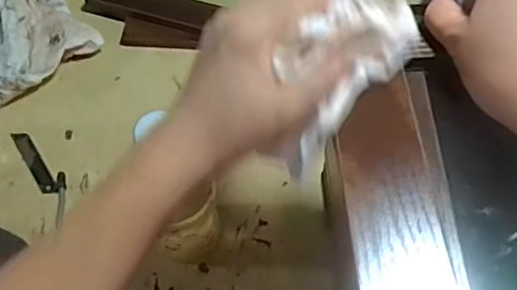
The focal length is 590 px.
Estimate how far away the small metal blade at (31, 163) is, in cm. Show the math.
Endpoints: (18, 133), (53, 194)
Actual size ≈ 8.0 cm
Size in the image = sqrt((53 - 18)^2 + (194 - 133)^2) = 70 px
Distance = focal length * actual size / size in the image = 590 * 8.0 / 70 = 67.4 cm
